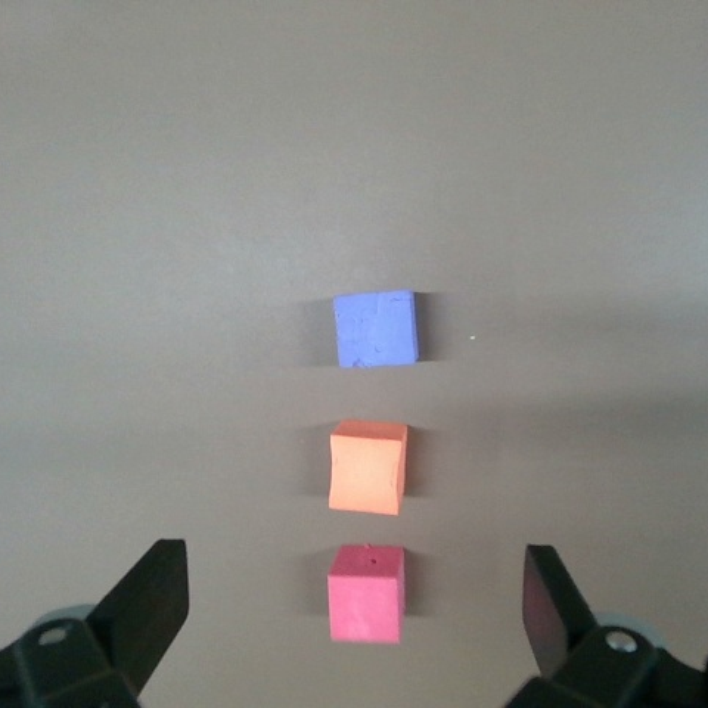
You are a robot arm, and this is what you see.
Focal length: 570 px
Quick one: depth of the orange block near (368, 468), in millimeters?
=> About 475 mm.
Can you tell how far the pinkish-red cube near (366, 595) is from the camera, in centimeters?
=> About 48.3 cm.
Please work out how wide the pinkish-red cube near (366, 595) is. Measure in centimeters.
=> About 6.6 cm.
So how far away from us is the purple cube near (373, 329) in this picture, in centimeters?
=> About 45.7 cm.
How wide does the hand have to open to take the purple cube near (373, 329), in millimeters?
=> About 67 mm.
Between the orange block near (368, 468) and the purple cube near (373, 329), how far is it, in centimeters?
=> About 11.5 cm.
